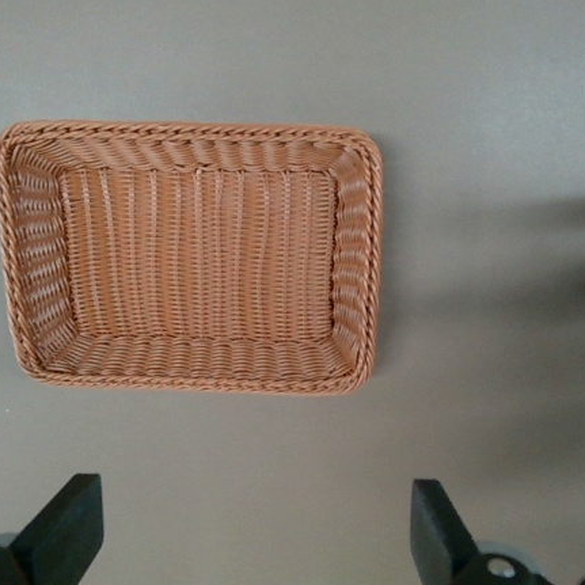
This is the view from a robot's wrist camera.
Query: Would a 400 millimeters slot accommodate the brown basket at (182, 255) widthwise?
a. No
b. Yes
Result: b
Query: Measure longest side of the brown basket at (182, 255).
a. 88 millimeters
b. 174 millimeters
c. 45 millimeters
d. 345 millimeters
Result: d
